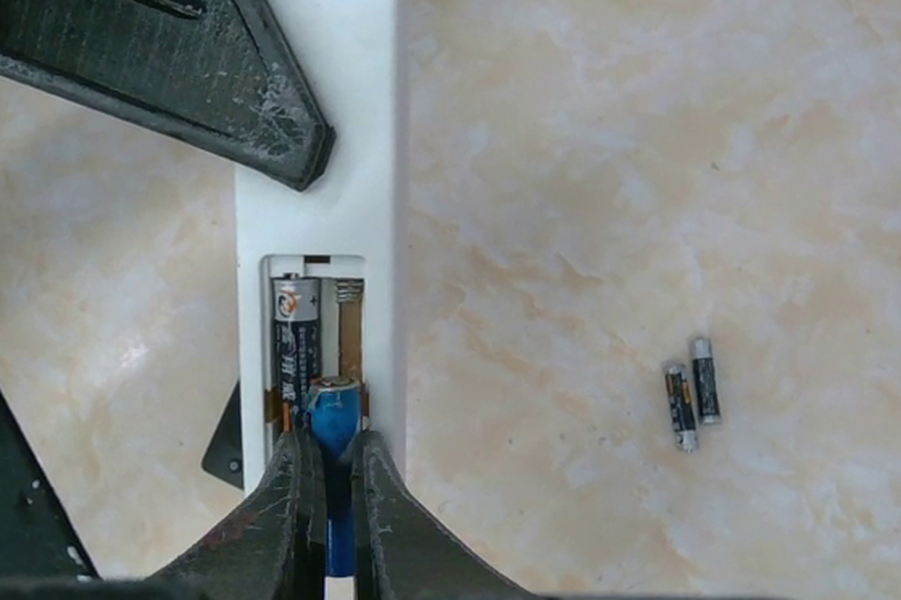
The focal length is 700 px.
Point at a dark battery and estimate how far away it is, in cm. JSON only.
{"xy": [677, 389], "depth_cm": 34.1}
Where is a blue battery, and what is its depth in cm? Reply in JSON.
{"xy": [336, 392], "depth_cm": 14.1}
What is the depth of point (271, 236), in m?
0.15
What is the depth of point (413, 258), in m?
0.38
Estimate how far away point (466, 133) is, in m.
0.39
